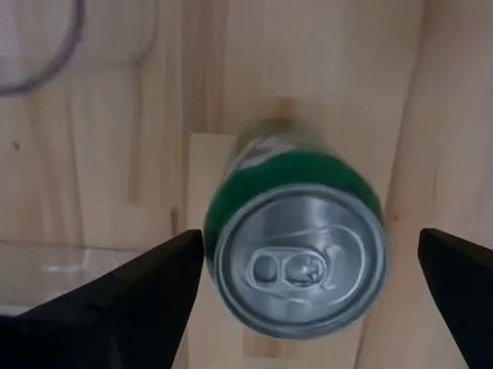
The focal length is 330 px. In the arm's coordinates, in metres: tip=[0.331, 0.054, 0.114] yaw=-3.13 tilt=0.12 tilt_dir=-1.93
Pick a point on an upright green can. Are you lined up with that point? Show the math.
Upright green can: pixel (300, 255)
Where the gripper would land: (308, 245)
Offset right in the image ≈ -0.003 m
Offset up in the image ≈ 0.000 m
Image right, in the arm's axes = (cos(yaw), sin(yaw)) = (cos(-3.13), sin(-3.13)) = (-1.000, -0.012)
Image up, in the arm's axes = (-sin(yaw), cos(yaw)) = (0.012, -1.000)
Move = offset right * image right + offset up * image up = -0.003 * (-1.000, -0.012) + 0.000 * (0.012, -1.000) = (0.003, 0.000) m
Goal = tip + move = (0.331, 0.054) + (0.003, 0.000) = (0.334, 0.054) m
Length of the move = sqrt(0.003^2 + 0.000^2) = 0.003 m
Lined up (within 0.02 m)? 0.003 < 0.02, so yes
